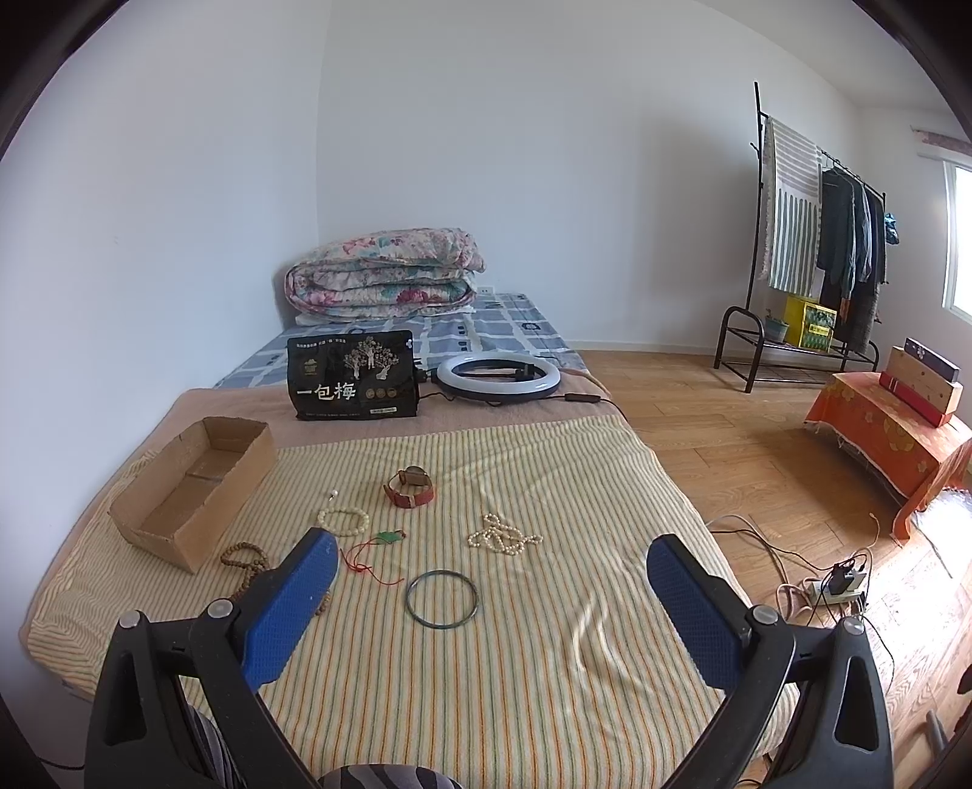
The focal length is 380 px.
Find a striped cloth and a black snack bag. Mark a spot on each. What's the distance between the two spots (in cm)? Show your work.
Striped cloth: at (571, 680), depth ≈ 25.3 cm
Black snack bag: at (339, 376), depth ≈ 60.9 cm
Difference in the image plane ≈ 44.2 cm
Depth difference = 60.9 - 25.3 = 35.6 cm
Straight-line distance = √(difference in the image plane² + depth difference²) = √(44.2² + 35.6²) = 56.8 cm
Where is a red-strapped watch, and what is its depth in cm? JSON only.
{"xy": [413, 475], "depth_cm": 47.0}
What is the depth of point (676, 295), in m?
1.815
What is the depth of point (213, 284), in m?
0.785
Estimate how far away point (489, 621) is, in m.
0.309
